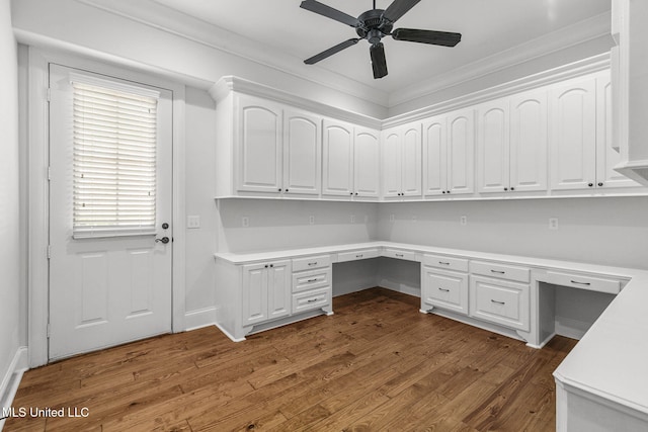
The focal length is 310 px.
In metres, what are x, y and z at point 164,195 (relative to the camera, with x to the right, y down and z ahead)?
(-1.56, -0.20, 3.04)

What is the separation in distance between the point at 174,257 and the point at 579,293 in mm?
3956

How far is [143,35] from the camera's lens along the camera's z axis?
2.76 metres

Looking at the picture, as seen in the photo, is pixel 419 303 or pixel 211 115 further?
pixel 419 303

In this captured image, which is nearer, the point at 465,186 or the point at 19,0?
the point at 19,0

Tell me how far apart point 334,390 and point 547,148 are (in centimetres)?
284

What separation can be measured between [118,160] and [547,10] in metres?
4.08

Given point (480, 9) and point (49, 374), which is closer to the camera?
point (49, 374)

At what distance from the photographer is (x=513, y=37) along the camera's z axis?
3.24 metres

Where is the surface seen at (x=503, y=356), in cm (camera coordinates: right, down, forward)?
(152, 119, 262)

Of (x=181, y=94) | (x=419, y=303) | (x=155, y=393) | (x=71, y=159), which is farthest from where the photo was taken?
(x=419, y=303)

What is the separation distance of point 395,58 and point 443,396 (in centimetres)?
351

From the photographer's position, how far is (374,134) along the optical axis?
4.40 meters

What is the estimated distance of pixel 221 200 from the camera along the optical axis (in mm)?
3383

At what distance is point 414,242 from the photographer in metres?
4.41

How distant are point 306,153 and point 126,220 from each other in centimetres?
195

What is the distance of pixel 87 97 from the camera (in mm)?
2643

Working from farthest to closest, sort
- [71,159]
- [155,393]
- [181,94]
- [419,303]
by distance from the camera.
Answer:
[419,303], [181,94], [71,159], [155,393]

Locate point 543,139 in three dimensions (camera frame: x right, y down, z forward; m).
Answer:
(2.07, -0.73, 2.94)

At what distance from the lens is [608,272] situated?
2.48 meters

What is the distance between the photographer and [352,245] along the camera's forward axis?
4.16 meters

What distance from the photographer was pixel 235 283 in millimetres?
2967

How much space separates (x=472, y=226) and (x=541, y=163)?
1.08 metres
